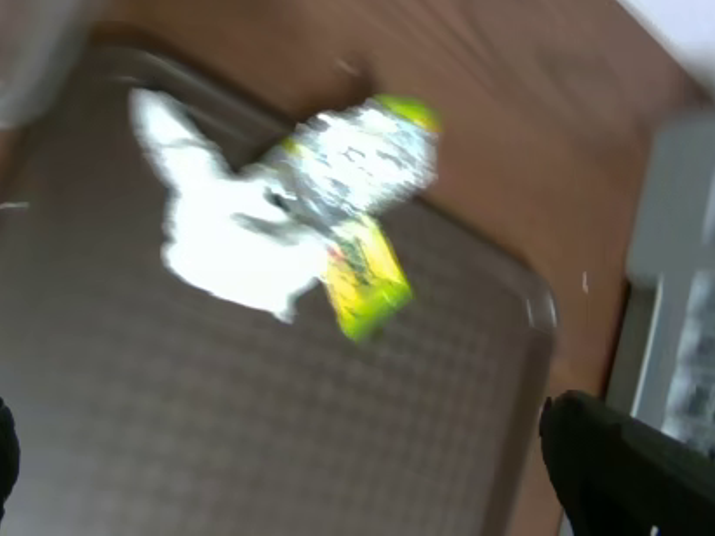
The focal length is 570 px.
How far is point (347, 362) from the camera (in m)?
0.364
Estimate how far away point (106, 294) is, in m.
0.293
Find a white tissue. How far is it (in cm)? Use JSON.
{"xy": [242, 251], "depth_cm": 31.9}
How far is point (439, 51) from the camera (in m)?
0.411
